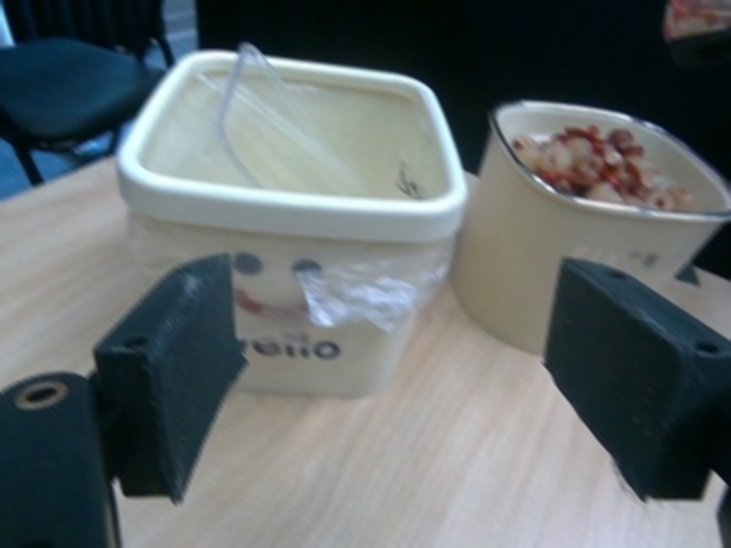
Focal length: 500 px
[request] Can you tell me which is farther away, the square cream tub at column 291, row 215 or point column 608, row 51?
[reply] point column 608, row 51
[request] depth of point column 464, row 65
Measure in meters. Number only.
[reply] 1.245
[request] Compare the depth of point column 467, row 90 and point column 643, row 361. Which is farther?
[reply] point column 467, row 90
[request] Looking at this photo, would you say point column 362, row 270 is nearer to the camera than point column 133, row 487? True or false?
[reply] false
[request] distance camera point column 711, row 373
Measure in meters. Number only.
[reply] 0.070
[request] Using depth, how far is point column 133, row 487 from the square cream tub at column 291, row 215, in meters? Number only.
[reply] 0.141
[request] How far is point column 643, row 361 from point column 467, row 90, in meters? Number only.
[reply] 1.296
